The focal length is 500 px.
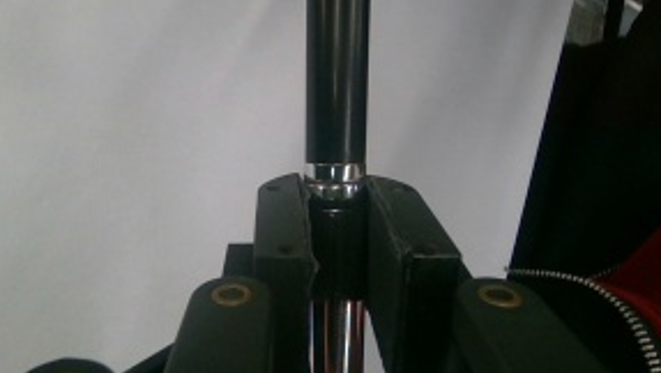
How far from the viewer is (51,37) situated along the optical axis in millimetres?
182

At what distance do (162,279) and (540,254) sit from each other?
0.542 ft

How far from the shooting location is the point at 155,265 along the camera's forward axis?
0.173 m

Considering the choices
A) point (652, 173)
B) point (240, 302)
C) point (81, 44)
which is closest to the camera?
point (240, 302)

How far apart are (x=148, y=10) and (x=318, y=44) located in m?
0.143

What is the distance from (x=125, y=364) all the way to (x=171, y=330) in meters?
0.019

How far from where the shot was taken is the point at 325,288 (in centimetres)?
9.1

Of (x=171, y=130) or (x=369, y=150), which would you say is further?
(x=369, y=150)

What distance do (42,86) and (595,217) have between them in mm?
238

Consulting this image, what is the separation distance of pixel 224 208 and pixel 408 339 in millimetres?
121

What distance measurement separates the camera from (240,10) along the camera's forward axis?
0.697 feet

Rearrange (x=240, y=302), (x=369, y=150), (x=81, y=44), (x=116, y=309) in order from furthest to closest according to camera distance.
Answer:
(x=369, y=150) → (x=81, y=44) → (x=116, y=309) → (x=240, y=302)

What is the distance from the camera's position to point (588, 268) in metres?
0.235

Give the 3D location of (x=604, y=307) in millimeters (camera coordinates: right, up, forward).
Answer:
(100, -45, 191)

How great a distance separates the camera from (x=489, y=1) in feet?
0.851

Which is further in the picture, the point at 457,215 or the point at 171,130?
the point at 457,215

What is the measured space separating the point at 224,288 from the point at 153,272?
0.111 metres

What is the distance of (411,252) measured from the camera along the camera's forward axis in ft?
0.254

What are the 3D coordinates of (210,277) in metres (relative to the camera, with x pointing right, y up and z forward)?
(-0.044, -0.033, 0.179)

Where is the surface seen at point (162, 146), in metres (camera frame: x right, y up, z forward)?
(-0.064, 0.015, 0.186)

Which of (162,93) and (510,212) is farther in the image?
(510,212)

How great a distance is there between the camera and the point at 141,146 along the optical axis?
18.3 cm

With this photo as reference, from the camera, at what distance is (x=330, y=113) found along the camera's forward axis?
85 mm
